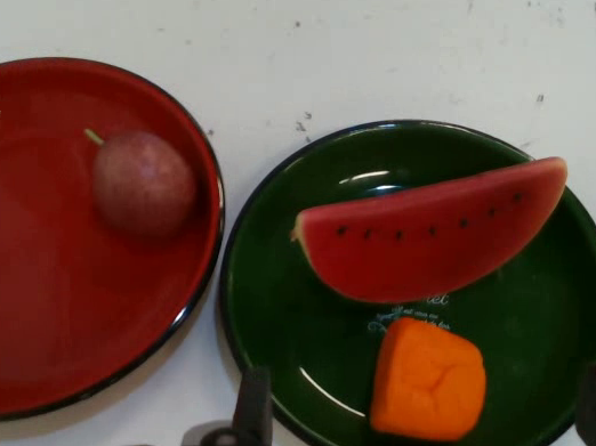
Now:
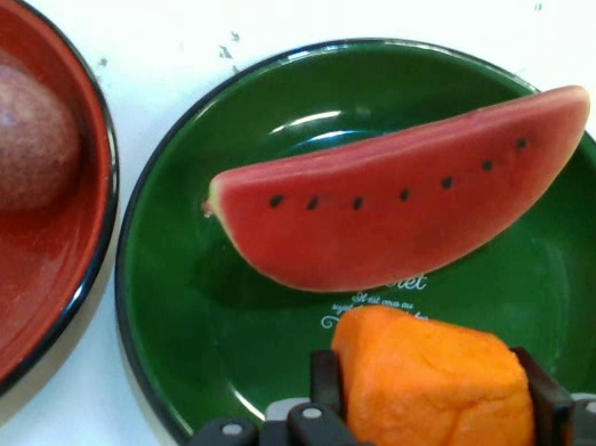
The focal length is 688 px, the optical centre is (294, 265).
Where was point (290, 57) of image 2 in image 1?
[352, 132]
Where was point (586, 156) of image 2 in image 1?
[570, 209]
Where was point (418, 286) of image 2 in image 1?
[442, 302]
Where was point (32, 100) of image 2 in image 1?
[170, 159]
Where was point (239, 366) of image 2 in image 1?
[306, 355]
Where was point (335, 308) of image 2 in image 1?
[378, 316]
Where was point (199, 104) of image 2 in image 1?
[284, 163]
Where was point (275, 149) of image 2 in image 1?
[339, 197]
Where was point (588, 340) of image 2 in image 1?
[569, 345]
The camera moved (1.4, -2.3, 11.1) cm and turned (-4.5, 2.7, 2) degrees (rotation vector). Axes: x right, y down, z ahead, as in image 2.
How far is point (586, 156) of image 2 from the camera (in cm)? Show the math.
Match in image 1: (570, 209)
Lens distortion: small
With the camera's turn undone = (570, 209) rotated by (4.5, -2.7, -2) degrees = (533, 147)
Disparity in x = 533 - 586 = -53 px
Pixels from centre = 533 - 294 = 239 px
Depth = (focal length * move right - pixels from centre * move ahead) / disparity = (688 * 1.4 - 239 * 11.1) / (-53) = (963.2 - 2652.9) / (-53) = -1689.7 / (-53) = 31.9 cm
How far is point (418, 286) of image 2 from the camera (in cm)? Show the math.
Match in image 1: (442, 302)
Lens distortion: small
With the camera's turn undone = (442, 302) rotated by (4.5, -2.7, -2) degrees = (409, 243)
Disparity in y = 243 - 286 = -43 px
Pixels from centre = 243 - 265 = -22 px
Depth = (focal length * move down - pixels from centre * move ahead) / disparity = (688 * (-2.3) - (-22) * 11.1) / (-43) = (-1582.4 - (-244.2)) / (-43) = -1338.2 / (-43) = 31.1 cm
